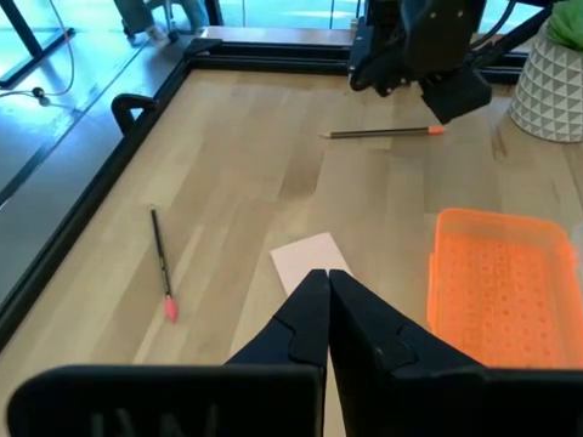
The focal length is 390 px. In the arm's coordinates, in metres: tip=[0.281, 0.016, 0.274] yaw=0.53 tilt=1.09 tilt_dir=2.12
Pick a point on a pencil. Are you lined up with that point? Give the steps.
Pencil: at (170, 305)
Where the gripper would land, going straight down: below the image
Offset right in the image: about -0.155 m
Offset up in the image: about 0.164 m
Image right, in the arm's axes = (cos(yaw), sin(yaw)) = (cos(0.53), sin(0.53)) = (0.863, 0.506)
Image up, in the arm's axes = (-sin(yaw), cos(yaw)) = (-0.506, 0.863)
Move = offset right * image right + offset up * image up = -0.155 * (0.863, 0.506) + 0.164 * (-0.506, 0.863) = (-0.217, 0.063) m
Goal = tip + move = (0.281, 0.016) + (-0.217, 0.063) = (0.064, 0.079) m
Distance to move = sqrt((-0.217)^2 + 0.063^2) = 0.226 m
Lined up (within 0.02 m)? 0.226 >= 0.02, so no
